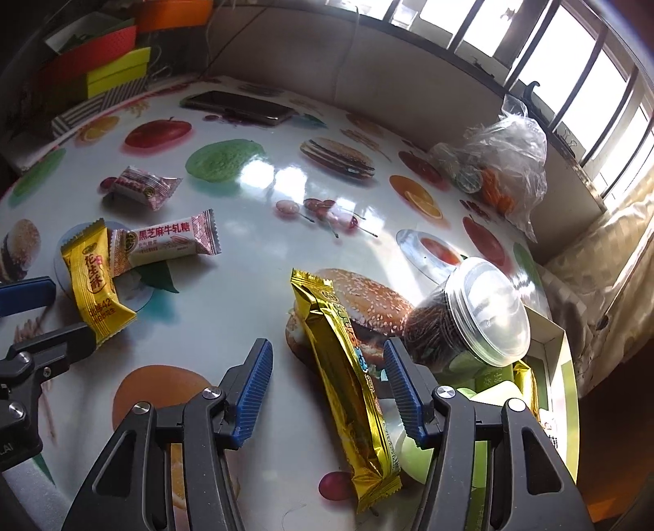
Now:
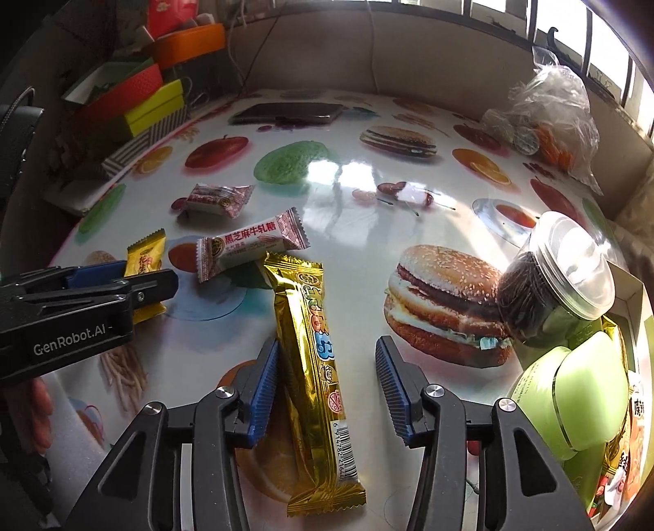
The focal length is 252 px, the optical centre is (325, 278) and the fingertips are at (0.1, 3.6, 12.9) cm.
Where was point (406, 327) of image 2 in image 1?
[305, 350]
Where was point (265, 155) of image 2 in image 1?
[202, 147]
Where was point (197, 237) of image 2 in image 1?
[116, 225]
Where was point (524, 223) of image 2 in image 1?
[447, 260]
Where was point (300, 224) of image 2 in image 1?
[214, 228]
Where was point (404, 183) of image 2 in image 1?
[331, 201]
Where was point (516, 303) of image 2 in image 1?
[423, 339]
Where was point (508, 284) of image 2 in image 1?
[418, 319]
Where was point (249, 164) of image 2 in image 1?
[185, 154]
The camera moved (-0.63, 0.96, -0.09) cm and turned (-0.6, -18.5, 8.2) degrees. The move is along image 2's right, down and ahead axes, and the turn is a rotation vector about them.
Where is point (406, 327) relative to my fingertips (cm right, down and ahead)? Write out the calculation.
In image 1: (305, 350)
Lens distortion: small
Corrected for the turn = (305, 350) rotated by (0.6, 18.5, -8.2) degrees = (398, 346)
Shift in y = 346 − 327 = 19 px
Pixels from centre = 346 − 278 = 68 px
Depth = (focal length × move down − pixels from centre × move ahead) ÷ shift = (252 × 0.96 − 68 × (-0.09)) ÷ 19 = (241.92 − (-6.12)) ÷ 19 = 248.04 ÷ 19 = 13.1 cm
Right of the camera ≈ 4.4 cm
Down from the camera ≈ 2.7 cm
Offset = (right, down, depth) − fingertips = (4.4, 2.7, 13.1) − (0.1, 3.6, 12.9) = (4.3, -0.9, 0.2) cm
Would closing now pinch that exact spot? maybe
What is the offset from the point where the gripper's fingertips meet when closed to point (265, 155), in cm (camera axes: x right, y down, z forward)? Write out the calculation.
In image 1: (202, 147)
Lens distortion: too large to triangulate
Depth by eye ≈ 24.5 cm
Right of the camera ≈ -6.5 cm
Down from the camera ≈ -13.3 cm
Offset = (right, down, depth) − fingertips = (-6.5, -13.3, 24.5) − (0.1, 3.6, 12.9) = (-6.6, -16.9, 11.6) cm
Would closing now pinch that exact spot? no
